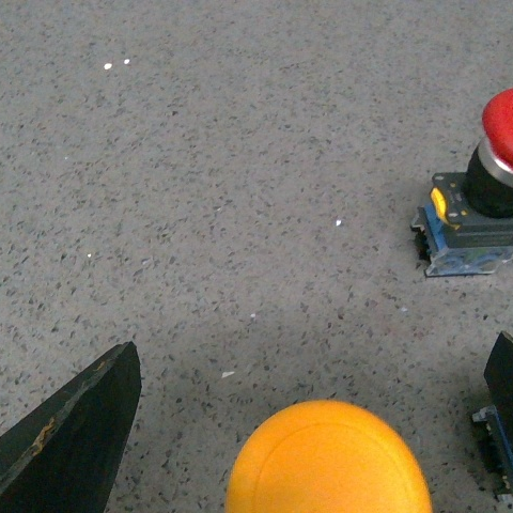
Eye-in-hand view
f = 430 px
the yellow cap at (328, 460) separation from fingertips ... 1.1 inches
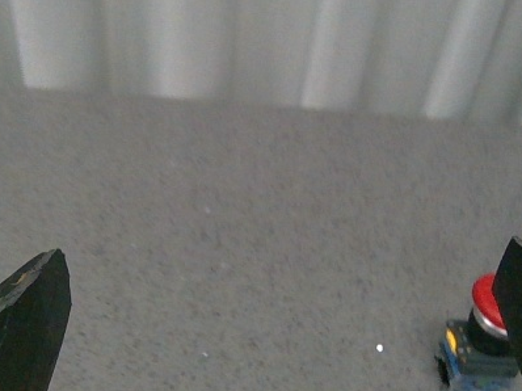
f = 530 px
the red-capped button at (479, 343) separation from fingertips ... 9.8 inches
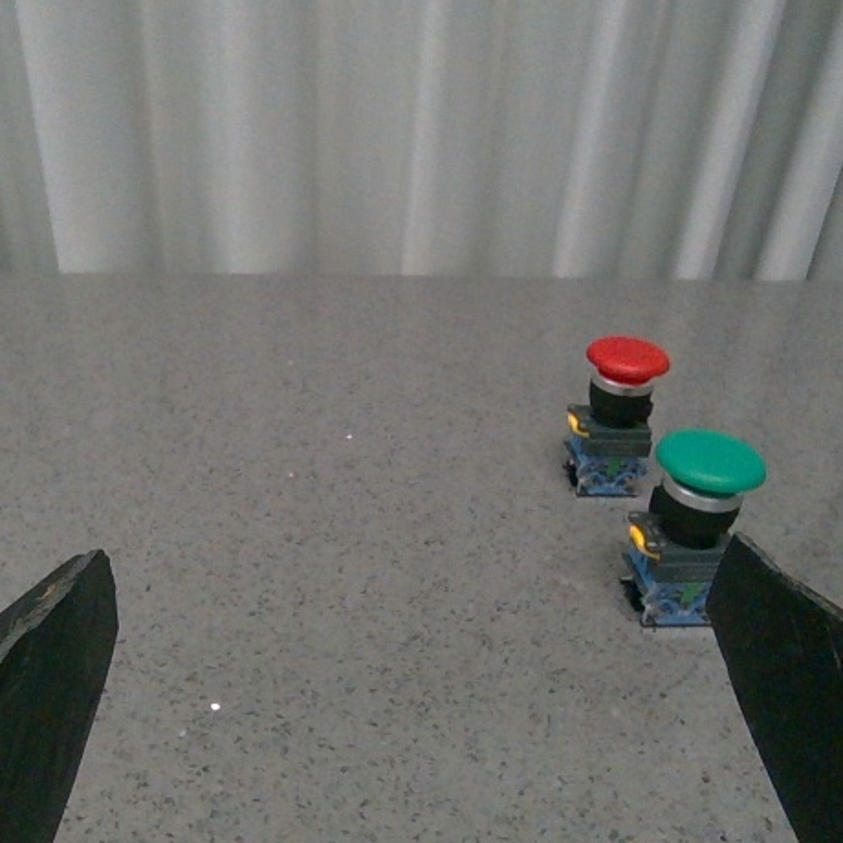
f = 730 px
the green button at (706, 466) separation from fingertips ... 8.3 inches
